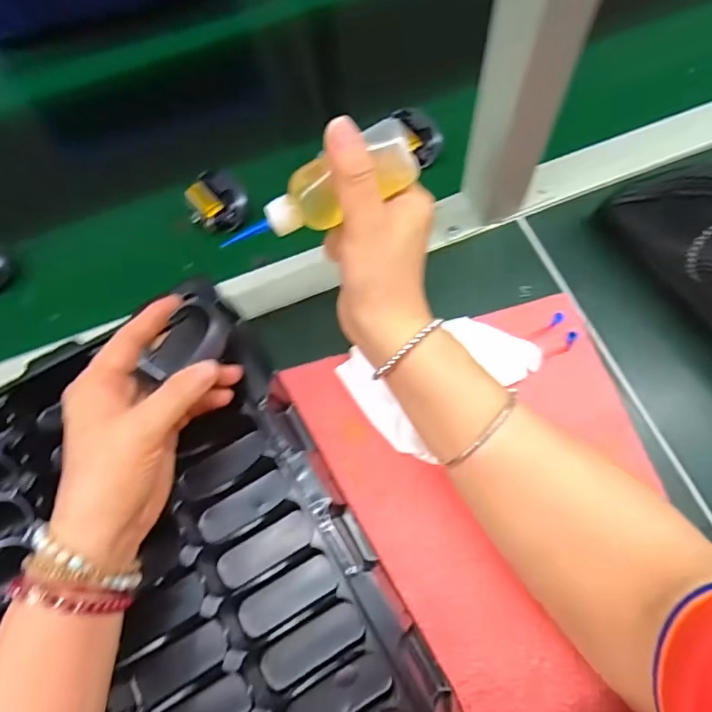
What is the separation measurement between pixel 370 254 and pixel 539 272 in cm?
18.1

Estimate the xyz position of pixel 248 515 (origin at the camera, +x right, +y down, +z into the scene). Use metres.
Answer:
(-0.071, 0.106, 0.344)

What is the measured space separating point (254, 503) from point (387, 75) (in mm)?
574

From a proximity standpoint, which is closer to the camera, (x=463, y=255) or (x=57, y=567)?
(x=57, y=567)

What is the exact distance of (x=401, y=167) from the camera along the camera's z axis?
280mm

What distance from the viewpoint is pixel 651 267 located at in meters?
0.380

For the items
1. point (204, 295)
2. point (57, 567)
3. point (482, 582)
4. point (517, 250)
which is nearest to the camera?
point (57, 567)

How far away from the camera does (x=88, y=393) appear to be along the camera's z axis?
277mm

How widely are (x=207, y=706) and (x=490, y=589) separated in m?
0.186

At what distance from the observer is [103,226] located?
53.1cm

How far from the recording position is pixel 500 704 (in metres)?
0.297

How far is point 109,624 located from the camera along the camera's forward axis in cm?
26.7

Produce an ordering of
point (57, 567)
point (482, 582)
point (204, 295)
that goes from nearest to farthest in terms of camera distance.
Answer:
point (57, 567)
point (482, 582)
point (204, 295)

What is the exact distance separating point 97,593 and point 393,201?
25.3 cm

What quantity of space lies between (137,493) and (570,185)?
0.393 metres

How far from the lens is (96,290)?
1.757 feet

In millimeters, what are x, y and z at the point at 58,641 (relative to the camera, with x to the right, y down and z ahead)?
(-138, 132, 241)

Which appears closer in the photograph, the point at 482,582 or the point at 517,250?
the point at 482,582

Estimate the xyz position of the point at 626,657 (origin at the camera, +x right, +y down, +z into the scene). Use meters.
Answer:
(0.137, 0.153, 0.263)

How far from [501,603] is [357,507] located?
0.340 ft

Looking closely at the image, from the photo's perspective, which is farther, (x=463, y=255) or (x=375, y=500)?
(x=463, y=255)

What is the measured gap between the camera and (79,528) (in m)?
0.257

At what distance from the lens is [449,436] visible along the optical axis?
28.8 cm
